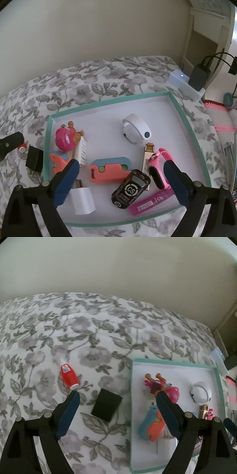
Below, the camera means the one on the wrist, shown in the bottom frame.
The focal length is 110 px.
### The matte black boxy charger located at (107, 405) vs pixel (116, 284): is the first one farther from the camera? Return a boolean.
False

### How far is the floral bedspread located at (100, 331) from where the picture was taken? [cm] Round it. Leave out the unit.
29

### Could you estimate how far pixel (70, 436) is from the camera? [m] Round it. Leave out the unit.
0.16

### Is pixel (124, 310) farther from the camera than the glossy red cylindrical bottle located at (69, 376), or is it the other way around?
pixel (124, 310)

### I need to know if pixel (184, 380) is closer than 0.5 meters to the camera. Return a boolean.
True

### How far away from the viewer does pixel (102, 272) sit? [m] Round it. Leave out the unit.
0.36

